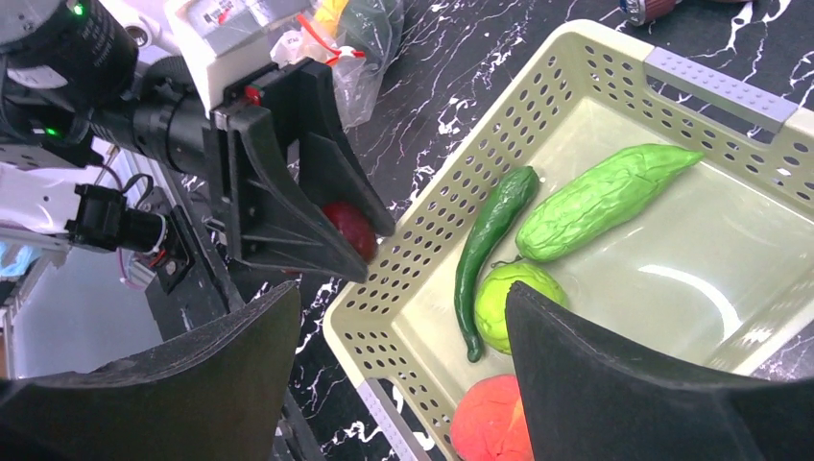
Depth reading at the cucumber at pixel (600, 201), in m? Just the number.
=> 0.280
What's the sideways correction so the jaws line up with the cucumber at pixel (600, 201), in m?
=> 0.133 to the right
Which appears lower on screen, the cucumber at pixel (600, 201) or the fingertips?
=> the fingertips
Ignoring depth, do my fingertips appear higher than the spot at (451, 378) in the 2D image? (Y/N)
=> Y
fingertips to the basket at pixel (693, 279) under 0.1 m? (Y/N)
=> N
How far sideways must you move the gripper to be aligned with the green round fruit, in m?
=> 0.058 to the right
